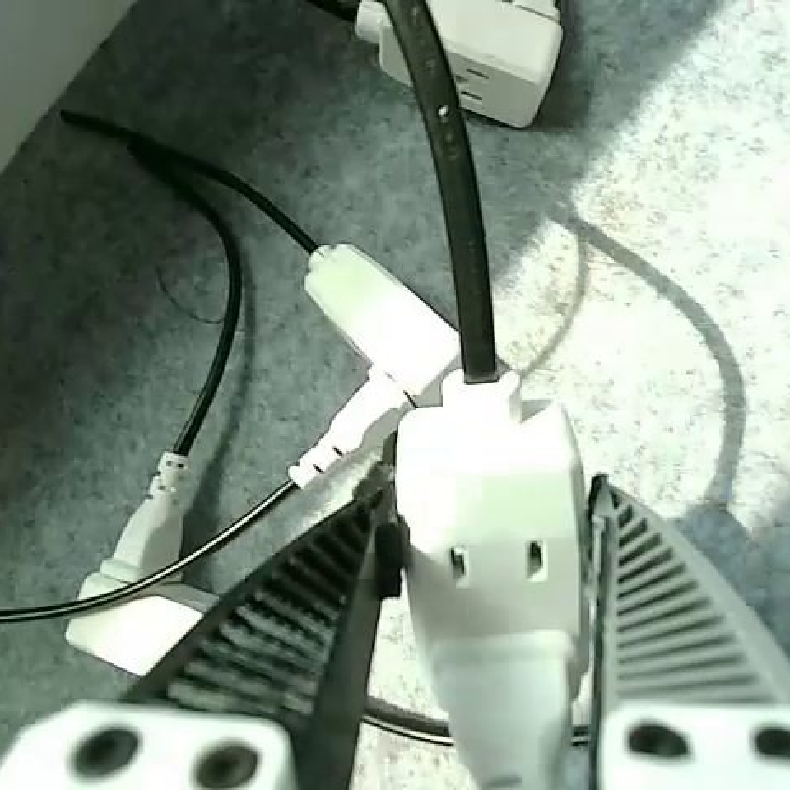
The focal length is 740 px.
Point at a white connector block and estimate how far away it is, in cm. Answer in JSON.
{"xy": [486, 476], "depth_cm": 11.7}
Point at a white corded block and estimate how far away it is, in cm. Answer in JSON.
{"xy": [501, 45], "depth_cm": 20.5}
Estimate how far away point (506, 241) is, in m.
0.23
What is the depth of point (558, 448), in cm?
11.8
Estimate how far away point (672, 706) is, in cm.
7.7
